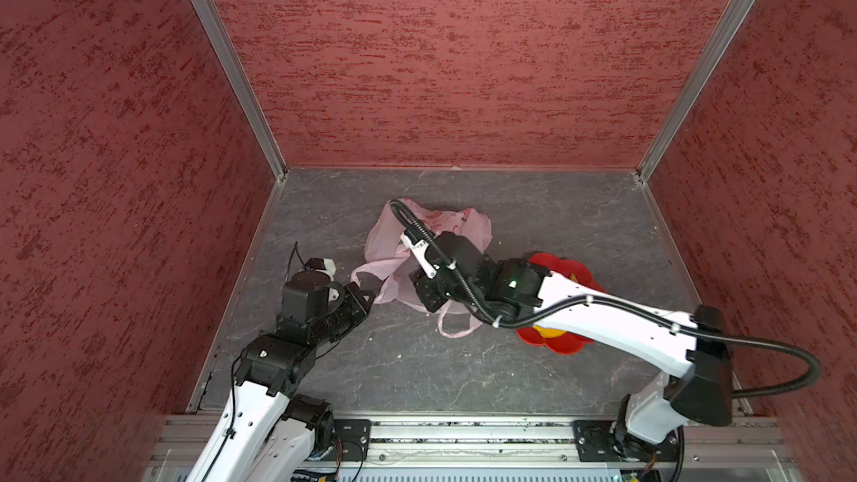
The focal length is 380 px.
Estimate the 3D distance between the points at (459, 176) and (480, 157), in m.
0.094
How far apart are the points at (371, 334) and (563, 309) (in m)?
0.559
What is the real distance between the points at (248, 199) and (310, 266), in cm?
52.4
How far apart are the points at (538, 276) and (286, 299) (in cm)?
36.2
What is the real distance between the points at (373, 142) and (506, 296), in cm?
81.3
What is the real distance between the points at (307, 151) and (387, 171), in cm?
26.0
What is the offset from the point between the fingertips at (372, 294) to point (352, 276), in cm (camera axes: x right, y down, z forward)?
-3.4, -4.2, -3.0
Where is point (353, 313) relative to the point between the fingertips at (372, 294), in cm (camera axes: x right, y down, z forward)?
-1.4, 1.0, -10.2
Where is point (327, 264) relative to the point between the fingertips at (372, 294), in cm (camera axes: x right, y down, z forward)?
-7.5, -7.0, -5.3
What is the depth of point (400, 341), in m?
0.887
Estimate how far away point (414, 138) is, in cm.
117.5
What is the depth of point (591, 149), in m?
1.208
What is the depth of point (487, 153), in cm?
122.7
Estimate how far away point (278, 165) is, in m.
1.236
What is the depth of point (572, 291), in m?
0.494
